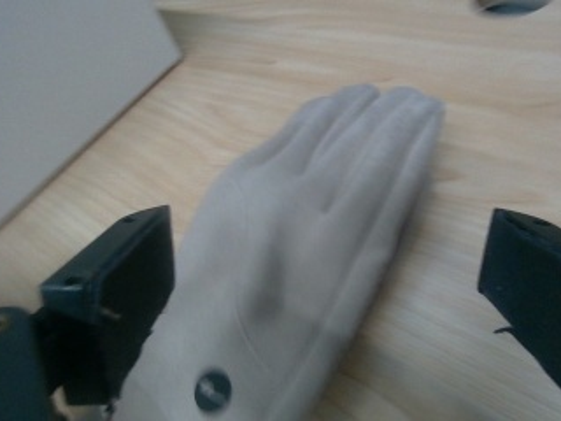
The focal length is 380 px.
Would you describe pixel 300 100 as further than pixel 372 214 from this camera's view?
Yes

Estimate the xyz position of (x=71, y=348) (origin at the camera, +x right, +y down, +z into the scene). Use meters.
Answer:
(-0.037, 0.024, 0.067)

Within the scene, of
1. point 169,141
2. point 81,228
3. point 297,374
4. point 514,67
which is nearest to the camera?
point 297,374

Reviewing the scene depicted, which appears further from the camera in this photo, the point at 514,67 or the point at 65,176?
the point at 65,176

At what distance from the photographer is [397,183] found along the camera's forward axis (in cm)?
17.7

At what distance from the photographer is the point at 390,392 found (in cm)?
14.5

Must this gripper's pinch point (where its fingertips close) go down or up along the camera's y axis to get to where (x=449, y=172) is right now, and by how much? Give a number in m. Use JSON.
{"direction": "up", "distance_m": 0.026}

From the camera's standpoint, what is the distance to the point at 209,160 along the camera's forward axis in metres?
0.256

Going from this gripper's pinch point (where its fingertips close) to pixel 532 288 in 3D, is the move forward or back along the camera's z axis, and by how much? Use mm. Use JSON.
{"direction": "back", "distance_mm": 34}

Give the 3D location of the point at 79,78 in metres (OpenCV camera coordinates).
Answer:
(-0.150, -0.099, 0.286)

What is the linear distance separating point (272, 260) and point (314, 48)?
20.0cm

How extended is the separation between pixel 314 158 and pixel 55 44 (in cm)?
20.7

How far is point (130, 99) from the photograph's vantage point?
0.322m

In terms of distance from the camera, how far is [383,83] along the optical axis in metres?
0.251

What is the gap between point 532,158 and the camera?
0.184m

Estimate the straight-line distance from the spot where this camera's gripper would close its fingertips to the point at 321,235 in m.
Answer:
0.058

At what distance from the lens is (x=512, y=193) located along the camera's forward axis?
0.177 meters

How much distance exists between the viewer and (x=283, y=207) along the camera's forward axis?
7.00 inches

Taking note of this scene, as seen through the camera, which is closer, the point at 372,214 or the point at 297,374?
the point at 297,374

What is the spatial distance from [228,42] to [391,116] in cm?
20.6

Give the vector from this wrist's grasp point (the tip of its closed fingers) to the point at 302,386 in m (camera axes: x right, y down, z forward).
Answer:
(-0.003, 0.057, 0.024)

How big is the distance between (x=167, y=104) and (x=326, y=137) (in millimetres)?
166

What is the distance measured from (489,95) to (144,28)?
10.35 inches

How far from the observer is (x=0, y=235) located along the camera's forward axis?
27.3 cm

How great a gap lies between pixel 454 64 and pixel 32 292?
299mm

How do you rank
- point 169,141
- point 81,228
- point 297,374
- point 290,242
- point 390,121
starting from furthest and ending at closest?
1. point 169,141
2. point 81,228
3. point 390,121
4. point 290,242
5. point 297,374

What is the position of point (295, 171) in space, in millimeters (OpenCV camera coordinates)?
(8, -20, 193)
